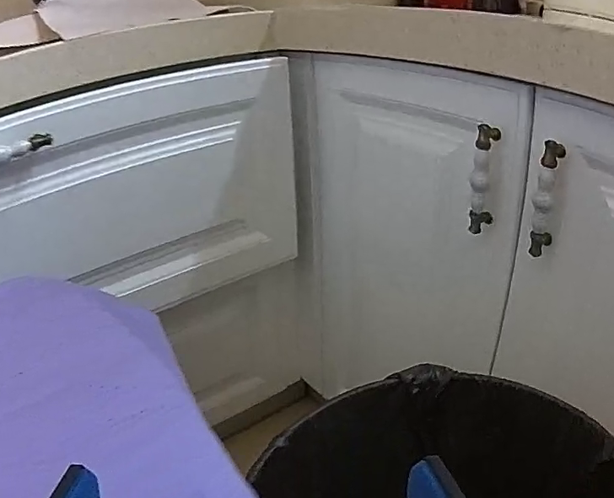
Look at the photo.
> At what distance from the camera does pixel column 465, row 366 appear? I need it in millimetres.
Roughly 635 millimetres.
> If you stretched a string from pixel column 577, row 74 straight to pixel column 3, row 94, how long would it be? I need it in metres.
0.569 metres or so.
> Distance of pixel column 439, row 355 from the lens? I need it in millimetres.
665 millimetres or so.
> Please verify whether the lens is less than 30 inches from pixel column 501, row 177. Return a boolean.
True
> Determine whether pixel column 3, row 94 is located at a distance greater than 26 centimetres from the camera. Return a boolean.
True
